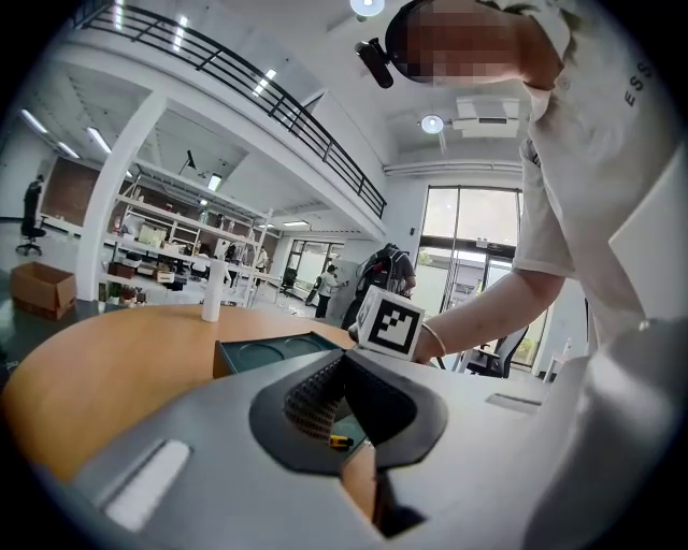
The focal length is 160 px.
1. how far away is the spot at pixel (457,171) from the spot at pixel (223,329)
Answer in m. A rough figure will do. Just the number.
5.2
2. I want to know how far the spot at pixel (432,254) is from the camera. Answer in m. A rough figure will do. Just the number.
3.9
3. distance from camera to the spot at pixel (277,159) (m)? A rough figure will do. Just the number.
1.8
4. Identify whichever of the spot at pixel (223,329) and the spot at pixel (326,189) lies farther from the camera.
spot at pixel (326,189)
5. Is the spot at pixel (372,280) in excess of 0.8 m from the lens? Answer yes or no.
Yes
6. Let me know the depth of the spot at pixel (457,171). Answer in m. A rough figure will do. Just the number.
3.3
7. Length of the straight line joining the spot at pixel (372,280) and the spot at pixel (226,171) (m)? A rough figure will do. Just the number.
3.6
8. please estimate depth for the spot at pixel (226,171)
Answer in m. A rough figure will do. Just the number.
2.5
